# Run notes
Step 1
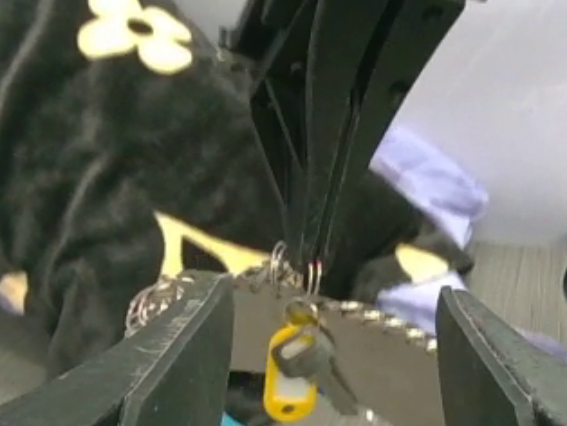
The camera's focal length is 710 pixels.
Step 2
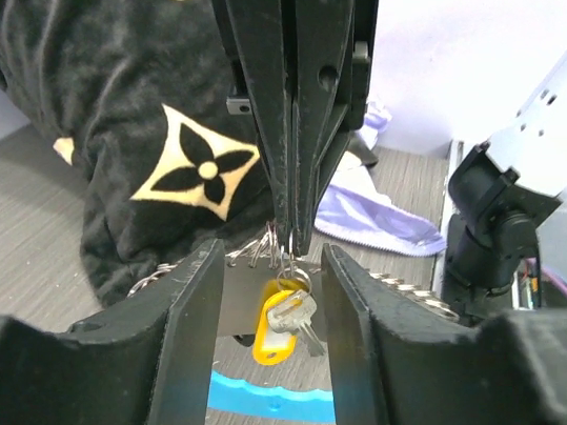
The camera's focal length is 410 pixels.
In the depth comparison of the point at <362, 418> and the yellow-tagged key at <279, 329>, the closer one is the point at <362, 418>.
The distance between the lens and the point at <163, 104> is 434 millimetres.
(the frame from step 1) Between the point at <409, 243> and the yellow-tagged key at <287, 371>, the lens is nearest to the yellow-tagged key at <287, 371>.
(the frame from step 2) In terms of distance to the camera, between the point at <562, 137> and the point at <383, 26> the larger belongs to the point at <383, 26>.
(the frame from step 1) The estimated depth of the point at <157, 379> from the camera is 93 millimetres.
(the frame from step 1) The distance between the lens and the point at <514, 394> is 84 millimetres.
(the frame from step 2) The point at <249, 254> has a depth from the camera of 192 millimetres.
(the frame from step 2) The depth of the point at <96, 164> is 470 millimetres.
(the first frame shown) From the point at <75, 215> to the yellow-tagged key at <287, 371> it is 334 millimetres.
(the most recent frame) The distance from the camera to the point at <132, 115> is 432 millimetres.
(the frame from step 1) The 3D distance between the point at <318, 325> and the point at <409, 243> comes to 419 millimetres.
